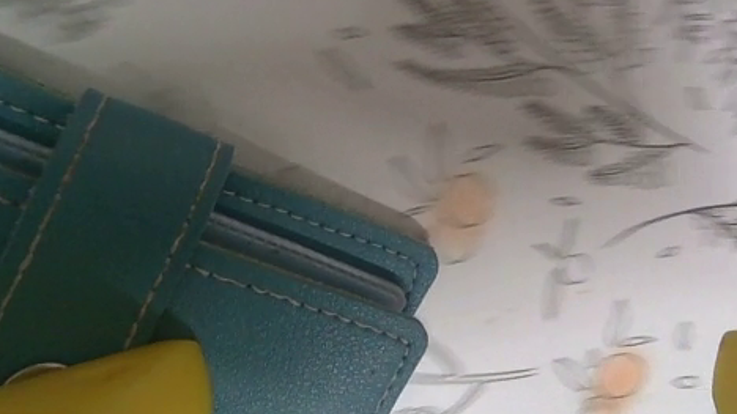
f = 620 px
**Question:** Would the tool's pointing direction hit within 1 inch of the teal wallet at 174,247?
A. No B. Yes
**Answer:** A

**Question:** Find the depth of the teal wallet at 174,247.
A. 3.5 inches B. 6.5 inches C. 1.9 inches
**Answer:** A

